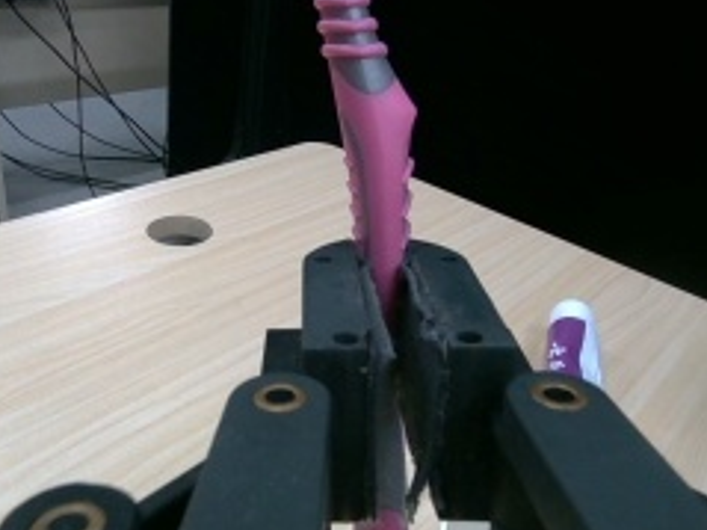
Input: Which sits in front relative to the camera, the surface at (247, 430) or the surface at (436, 276)?
Output: The surface at (247, 430).
Input: Between the surface at (214, 267) and the surface at (4, 131), which is further from where the shot was taken?
Output: The surface at (4, 131).
Input: checking depth order, the surface at (261, 460) or the surface at (63, 300) nearer the camera?
Output: The surface at (261, 460).
Input: how far is the surface at (214, 267) from the surface at (4, 131) in real life
No need to be exact.
Output: 1.68m.
